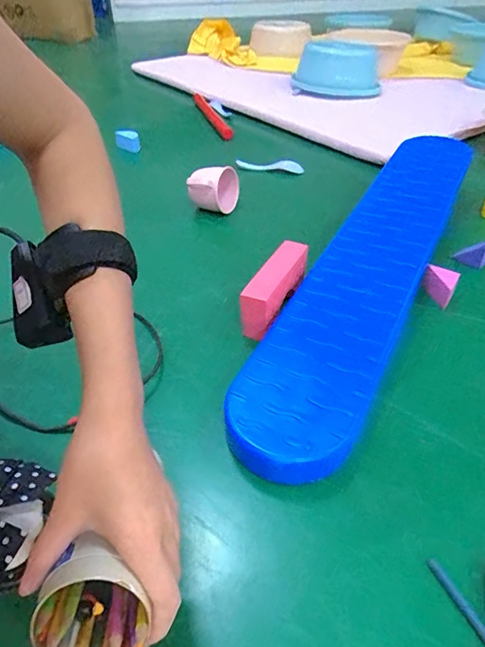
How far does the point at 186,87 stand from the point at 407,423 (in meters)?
1.500

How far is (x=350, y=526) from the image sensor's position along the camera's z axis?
0.403m

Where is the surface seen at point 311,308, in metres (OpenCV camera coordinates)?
(0.087, -0.019, 0.571)

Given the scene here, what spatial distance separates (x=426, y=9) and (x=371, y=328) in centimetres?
223.2

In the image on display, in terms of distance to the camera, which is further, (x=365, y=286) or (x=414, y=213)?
(x=414, y=213)

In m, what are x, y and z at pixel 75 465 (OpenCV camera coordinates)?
(-0.096, 0.081, 0.260)

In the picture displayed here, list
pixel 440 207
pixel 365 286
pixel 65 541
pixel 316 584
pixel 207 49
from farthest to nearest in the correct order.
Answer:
pixel 207 49 → pixel 440 207 → pixel 365 286 → pixel 316 584 → pixel 65 541

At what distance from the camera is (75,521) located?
0.850ft

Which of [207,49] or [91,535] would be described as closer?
[91,535]

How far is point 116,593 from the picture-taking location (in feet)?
0.871

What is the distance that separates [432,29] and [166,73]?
1173 mm

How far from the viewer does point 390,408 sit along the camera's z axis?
0.504 meters

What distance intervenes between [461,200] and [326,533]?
0.727 m

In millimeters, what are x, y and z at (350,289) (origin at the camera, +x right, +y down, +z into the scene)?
(142, -45, 597)

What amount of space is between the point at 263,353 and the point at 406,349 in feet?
0.689

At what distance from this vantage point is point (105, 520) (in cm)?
25.4

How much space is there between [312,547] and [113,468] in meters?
0.222

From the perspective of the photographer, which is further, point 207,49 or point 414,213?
point 207,49

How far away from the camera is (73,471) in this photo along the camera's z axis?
26.1cm

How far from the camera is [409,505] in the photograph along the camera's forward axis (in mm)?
418

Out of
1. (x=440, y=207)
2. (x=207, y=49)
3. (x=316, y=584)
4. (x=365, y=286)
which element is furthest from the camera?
(x=207, y=49)

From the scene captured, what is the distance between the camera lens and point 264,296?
55.1 cm

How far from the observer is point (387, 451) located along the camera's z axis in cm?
46.3
